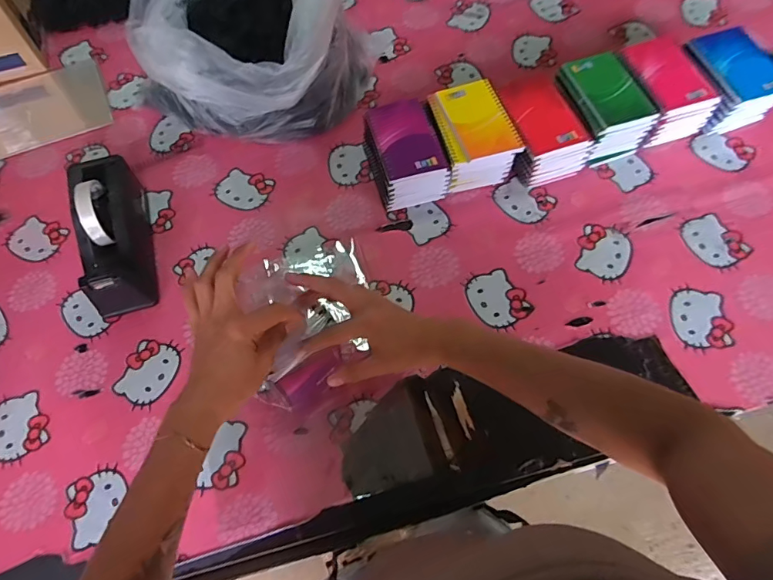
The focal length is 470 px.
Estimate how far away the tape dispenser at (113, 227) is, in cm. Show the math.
Endpoints: (104, 157), (122, 315)
True size ≈ 21.4 cm
Size in the image = √((122 - 104)² + (315 - 157)²) = 159 px
Depth = focal length · true size / size in the image = 470 · 21.4 / 159 = 63.3 cm
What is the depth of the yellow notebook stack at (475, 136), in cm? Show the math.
Endpoints: (467, 82), (493, 186)
True size ≈ 15.6 cm
Size in the image = √((493 - 467)² + (186 - 82)²) = 107 px
Depth = focal length · true size / size in the image = 470 · 15.6 / 107 = 68.5 cm
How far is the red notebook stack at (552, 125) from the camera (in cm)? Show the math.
Endpoints: (532, 76), (561, 179)
True size ≈ 15.8 cm
Size in the image = √((561 - 532)² + (179 - 76)²) = 107 px
Depth = focal length · true size / size in the image = 470 · 15.8 / 107 = 69.4 cm
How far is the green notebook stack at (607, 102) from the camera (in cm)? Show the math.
Endpoints: (592, 55), (629, 154)
True size ≈ 15.9 cm
Size in the image = √((629 - 592)² + (154 - 55)²) = 106 px
Depth = focal length · true size / size in the image = 470 · 15.9 / 106 = 70.5 cm
